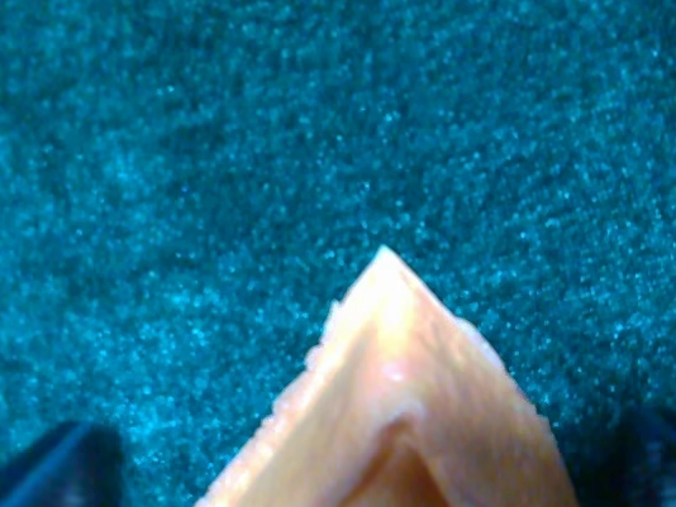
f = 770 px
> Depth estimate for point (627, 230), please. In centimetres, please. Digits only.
11.3
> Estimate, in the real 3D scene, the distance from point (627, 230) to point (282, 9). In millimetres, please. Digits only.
59
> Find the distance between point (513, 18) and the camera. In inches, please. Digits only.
4.3
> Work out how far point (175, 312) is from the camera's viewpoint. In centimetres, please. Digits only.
12.2
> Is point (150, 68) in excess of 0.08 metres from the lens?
Yep
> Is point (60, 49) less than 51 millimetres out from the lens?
Nope
